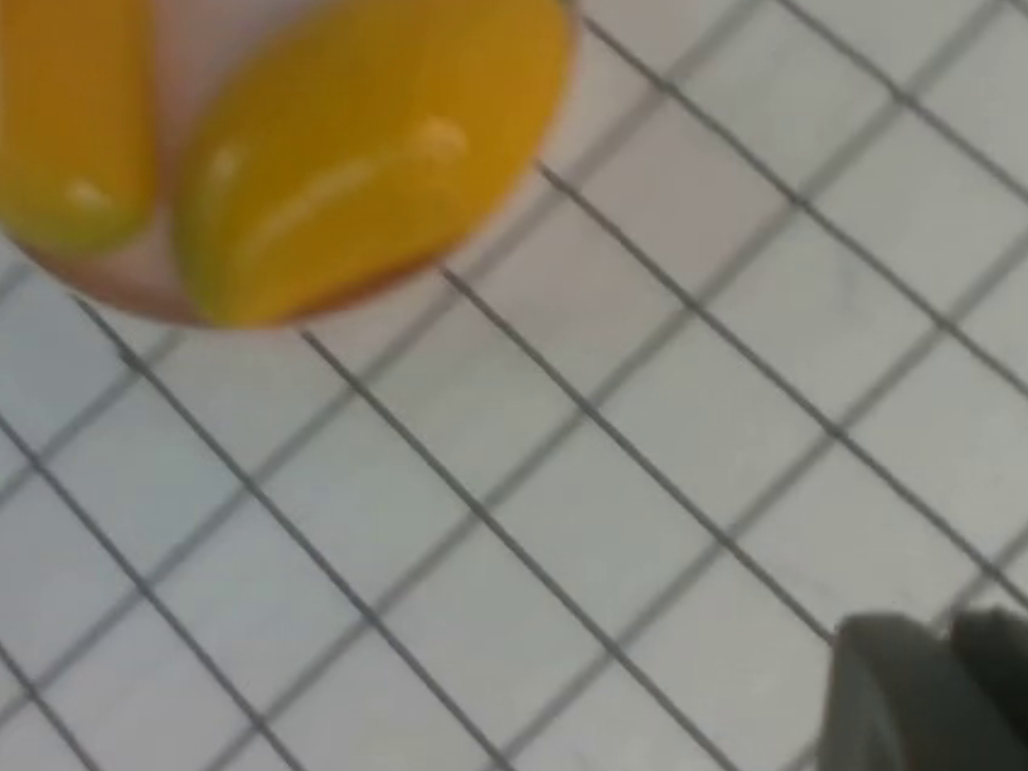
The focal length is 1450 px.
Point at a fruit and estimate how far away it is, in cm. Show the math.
Position in the image: (384, 122)
Edges: (180, 258), (565, 15)
Apparent size = sqrt((565 - 180)^2 + (258 - 15)^2) = 455 px
Actual size ≈ 11.6 cm
Depth = focal length * actual size / apparent size = 1450 * 11.6 / 455 = 37.0 cm
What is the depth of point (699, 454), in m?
0.367
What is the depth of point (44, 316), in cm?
40.4
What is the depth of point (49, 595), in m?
0.383
